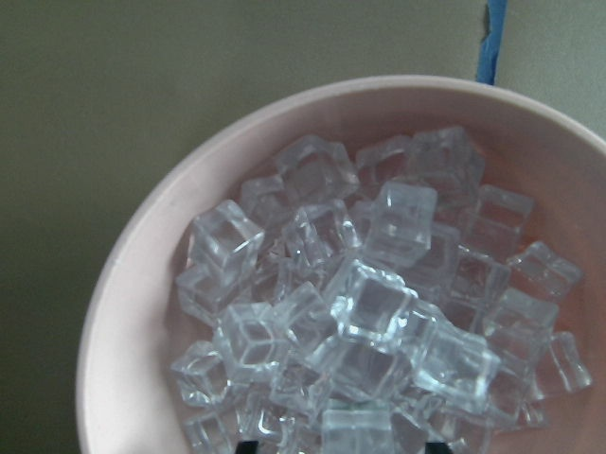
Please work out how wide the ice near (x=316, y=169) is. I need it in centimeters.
2.7 centimeters
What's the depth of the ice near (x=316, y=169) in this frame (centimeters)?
16.7 centimeters
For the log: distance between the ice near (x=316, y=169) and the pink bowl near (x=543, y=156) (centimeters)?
7.9 centimeters
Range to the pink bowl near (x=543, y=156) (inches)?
5.9 inches
